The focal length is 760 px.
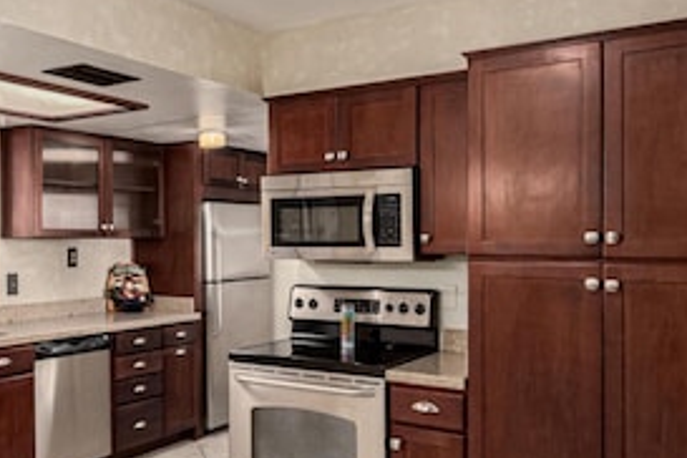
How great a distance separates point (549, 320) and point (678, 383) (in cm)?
42

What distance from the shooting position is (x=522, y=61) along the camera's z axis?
2.85 meters

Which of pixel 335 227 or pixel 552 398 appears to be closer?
pixel 552 398

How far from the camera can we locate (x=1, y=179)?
446 cm

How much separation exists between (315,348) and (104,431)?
1.65 meters

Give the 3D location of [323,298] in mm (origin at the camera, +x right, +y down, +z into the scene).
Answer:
(-121, 339, 3769)

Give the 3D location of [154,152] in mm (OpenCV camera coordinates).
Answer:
(-1381, -557, 5342)

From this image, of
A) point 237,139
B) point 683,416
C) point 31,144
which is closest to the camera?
point 683,416

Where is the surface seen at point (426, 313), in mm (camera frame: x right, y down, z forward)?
(348, 379, 3544)

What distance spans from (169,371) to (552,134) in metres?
3.07

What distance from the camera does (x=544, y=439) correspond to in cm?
281

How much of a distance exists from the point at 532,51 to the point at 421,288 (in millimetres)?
1233

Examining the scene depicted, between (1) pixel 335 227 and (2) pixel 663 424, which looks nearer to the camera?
(2) pixel 663 424

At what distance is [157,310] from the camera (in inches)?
209

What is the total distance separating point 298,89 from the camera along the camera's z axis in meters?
3.76

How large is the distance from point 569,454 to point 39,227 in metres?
3.21

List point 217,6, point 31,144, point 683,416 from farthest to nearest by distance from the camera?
point 31,144, point 217,6, point 683,416

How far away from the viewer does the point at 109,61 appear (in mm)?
2946

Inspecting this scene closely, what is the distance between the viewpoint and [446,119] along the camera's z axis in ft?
10.8

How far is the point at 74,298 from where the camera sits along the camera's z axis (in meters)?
4.95

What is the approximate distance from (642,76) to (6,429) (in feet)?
10.8

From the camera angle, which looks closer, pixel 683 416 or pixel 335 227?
pixel 683 416

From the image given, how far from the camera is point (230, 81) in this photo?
3551 millimetres
